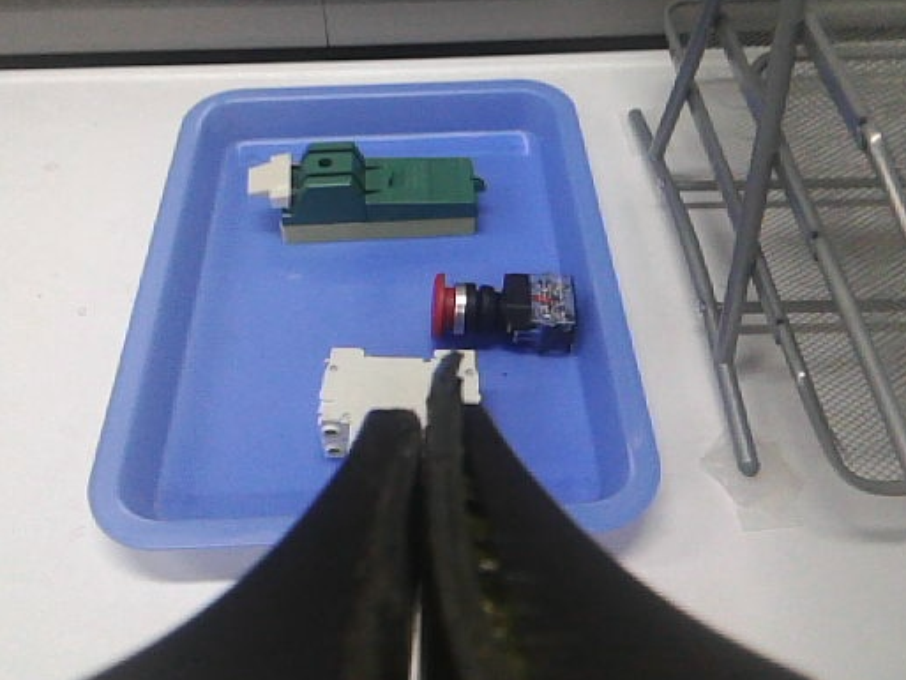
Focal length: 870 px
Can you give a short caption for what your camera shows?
Electrical parts in a tray

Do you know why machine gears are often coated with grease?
Grease reduces friction and wear between the gear teeth.

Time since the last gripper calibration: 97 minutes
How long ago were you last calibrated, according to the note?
97 minutes ago

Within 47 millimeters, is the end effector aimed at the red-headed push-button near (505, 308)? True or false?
false

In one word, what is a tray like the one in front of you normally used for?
Holding

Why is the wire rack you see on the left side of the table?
It's on the right, not the left.

